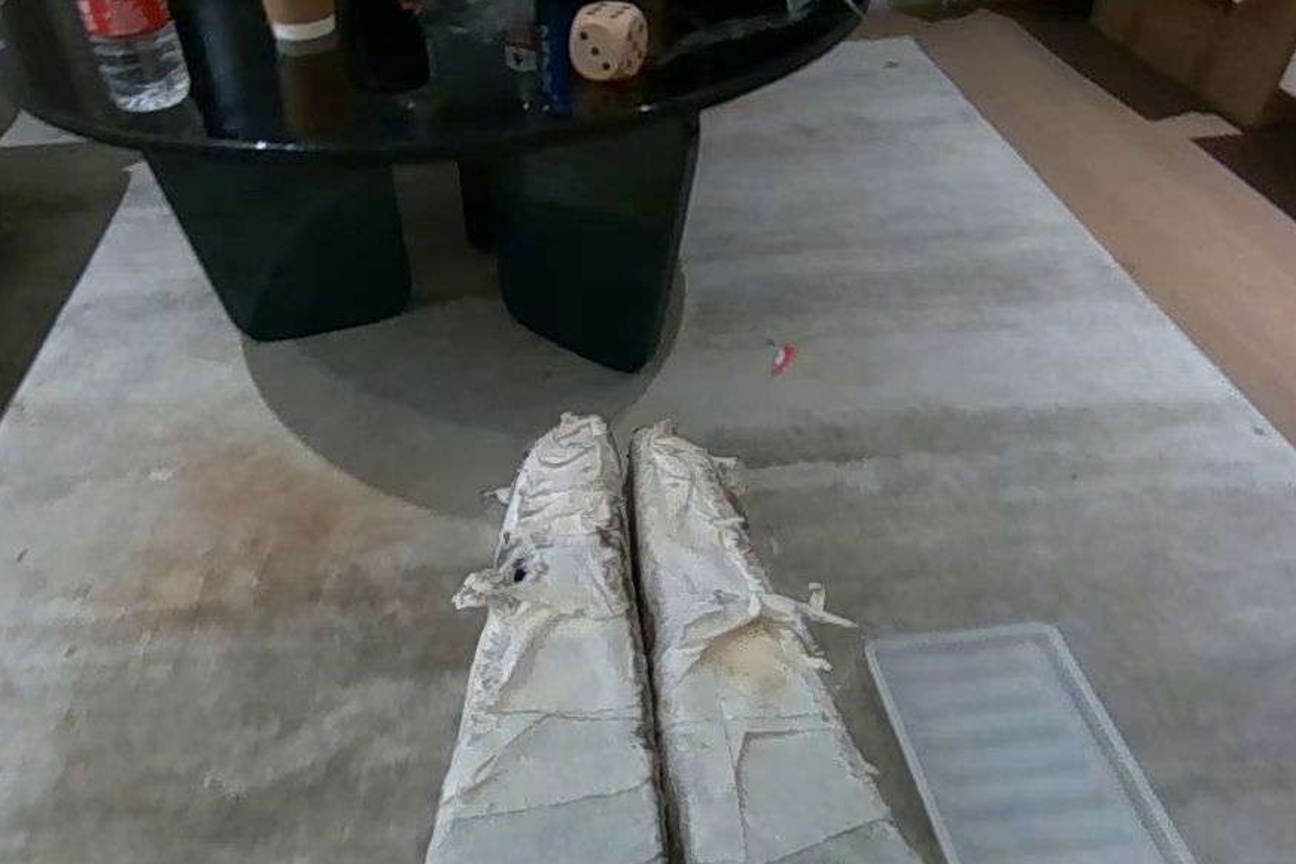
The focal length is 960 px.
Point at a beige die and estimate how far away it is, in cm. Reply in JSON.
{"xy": [610, 37], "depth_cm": 76.6}
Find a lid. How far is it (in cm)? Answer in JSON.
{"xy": [1036, 778], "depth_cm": 79.9}
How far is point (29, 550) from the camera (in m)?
1.052
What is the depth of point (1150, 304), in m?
1.277
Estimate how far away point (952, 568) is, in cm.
96.5
